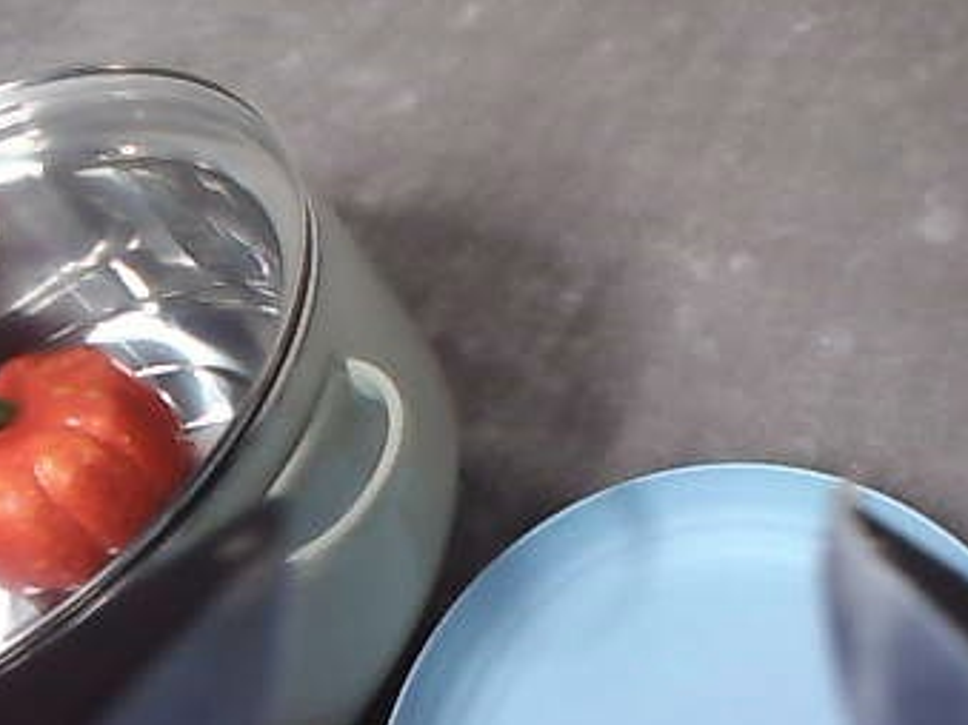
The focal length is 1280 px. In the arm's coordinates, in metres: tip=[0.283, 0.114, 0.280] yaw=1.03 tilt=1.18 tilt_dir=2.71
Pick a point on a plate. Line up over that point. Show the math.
Plate: at (681, 715)
Going straight down, the gripper lands: below the picture
Gap right in the picture ≈ -0.027 m
Gap up in the picture ≈ 0.112 m
Picture right, in the arm's axes = (cos(yaw), sin(yaw)) = (cos(1.03), sin(1.03)) = (0.515, 0.857)
Picture up, in the arm's axes = (-sin(yaw), cos(yaw)) = (-0.857, 0.515)
Move = gap right × picture right + gap up × picture up = -0.027 × (0.515, 0.857) + 0.112 × (-0.857, 0.515) = (-0.110, 0.035) m
New position = tip + move = (0.283, 0.114) + (-0.110, 0.035) = (0.173, 0.149) m
Distance to move = √((-0.110)² + 0.035²) = 0.115 m
Lined up before moving (within 0.02 m)? 0.115 ≥ 0.02, so no
